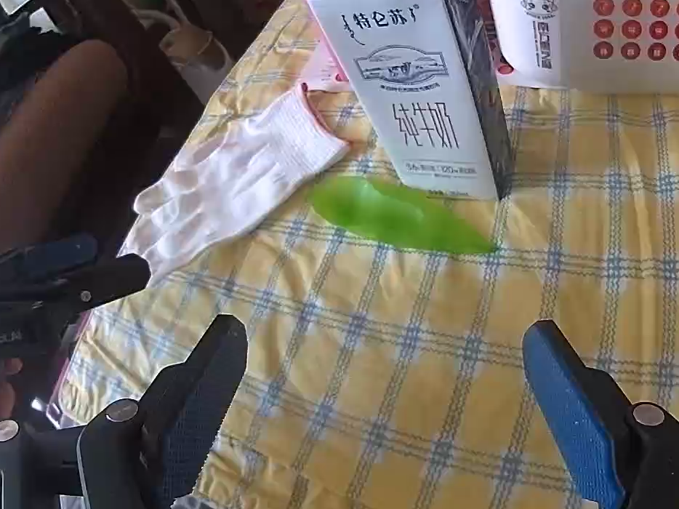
Q1. If a robot asked for the rightmost of the glove and the leaf picked the glove, did it make a mistake? Answer in JSON.
A1. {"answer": "yes"}

Q2. Someone meant to say 'the right one' of the leaf and the glove, as the camera sees them, but said 'the left one' by mistake. Which did they intend, the glove or the leaf? Answer in JSON.
A2. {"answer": "the leaf"}

